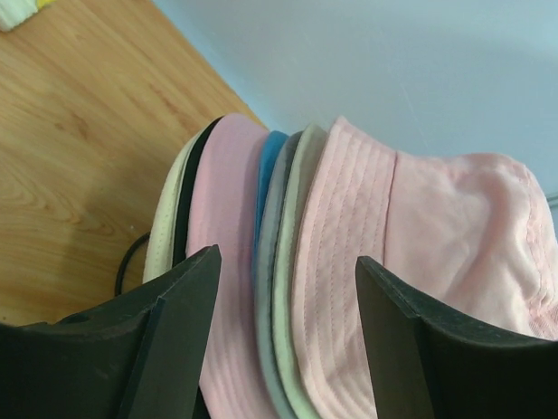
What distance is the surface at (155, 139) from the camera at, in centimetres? approximately 39.2 centimetres
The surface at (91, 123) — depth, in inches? approximately 12.9 inches
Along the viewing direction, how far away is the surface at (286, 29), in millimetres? approximately 521 millimetres
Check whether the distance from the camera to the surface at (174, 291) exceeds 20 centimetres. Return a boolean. false
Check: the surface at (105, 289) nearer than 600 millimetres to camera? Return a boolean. true
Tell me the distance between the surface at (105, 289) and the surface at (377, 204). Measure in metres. approximately 0.228 metres
